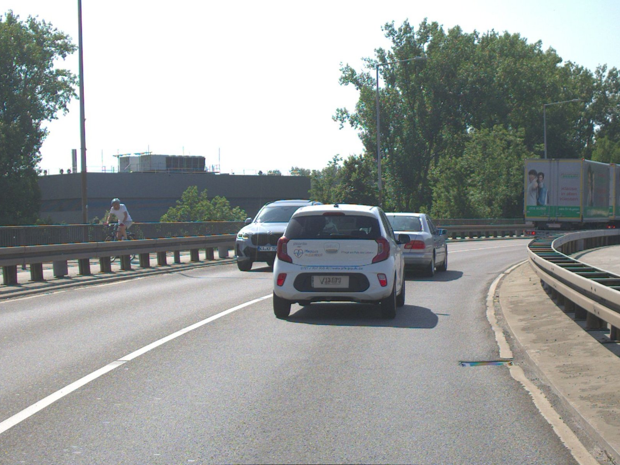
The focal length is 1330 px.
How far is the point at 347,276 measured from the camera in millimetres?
16431

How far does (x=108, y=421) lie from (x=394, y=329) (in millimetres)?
6922

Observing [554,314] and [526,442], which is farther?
[554,314]

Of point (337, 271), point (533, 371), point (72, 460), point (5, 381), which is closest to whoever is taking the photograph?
point (72, 460)

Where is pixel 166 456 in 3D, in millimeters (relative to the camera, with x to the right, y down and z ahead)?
(-835, 1294, 7714)

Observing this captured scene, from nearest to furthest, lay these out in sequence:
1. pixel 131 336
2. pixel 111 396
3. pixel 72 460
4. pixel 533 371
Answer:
pixel 72 460 → pixel 111 396 → pixel 533 371 → pixel 131 336

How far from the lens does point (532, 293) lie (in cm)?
2127

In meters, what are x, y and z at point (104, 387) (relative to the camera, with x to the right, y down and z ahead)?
(-1.58, 1.18, 10.24)

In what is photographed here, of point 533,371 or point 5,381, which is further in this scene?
point 533,371

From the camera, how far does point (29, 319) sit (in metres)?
16.4

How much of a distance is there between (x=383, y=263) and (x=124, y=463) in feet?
30.4

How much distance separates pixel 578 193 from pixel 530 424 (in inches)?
1878

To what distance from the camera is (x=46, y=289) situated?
21.9 meters

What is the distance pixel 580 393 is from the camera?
978 centimetres

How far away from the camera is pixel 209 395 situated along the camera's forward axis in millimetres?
10127

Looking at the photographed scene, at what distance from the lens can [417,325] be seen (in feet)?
53.2

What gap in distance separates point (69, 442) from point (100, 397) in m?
1.67

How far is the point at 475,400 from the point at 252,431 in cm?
228

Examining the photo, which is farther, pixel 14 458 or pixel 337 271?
pixel 337 271

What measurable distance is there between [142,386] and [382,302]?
22.1 feet

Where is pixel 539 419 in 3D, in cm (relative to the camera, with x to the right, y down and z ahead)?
(153, 124, 886)

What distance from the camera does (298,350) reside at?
1310cm

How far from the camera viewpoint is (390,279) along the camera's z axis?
16.4 meters
